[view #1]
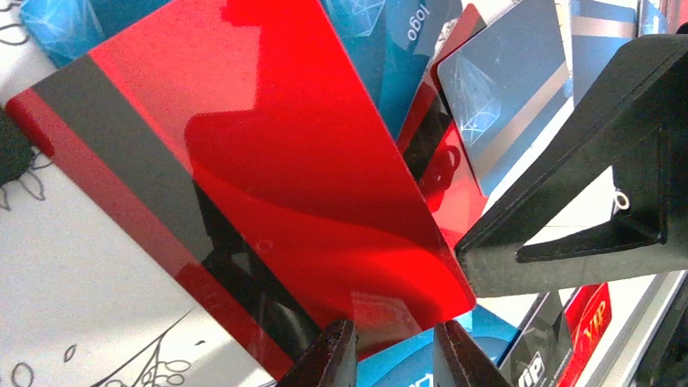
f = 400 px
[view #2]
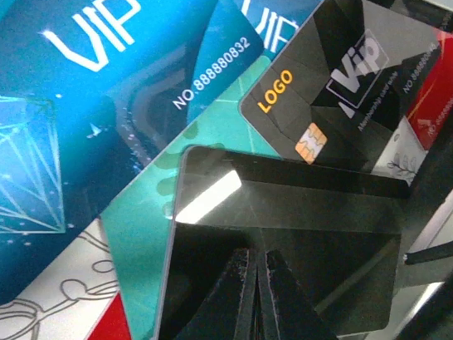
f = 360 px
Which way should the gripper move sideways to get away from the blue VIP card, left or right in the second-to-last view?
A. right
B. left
B.
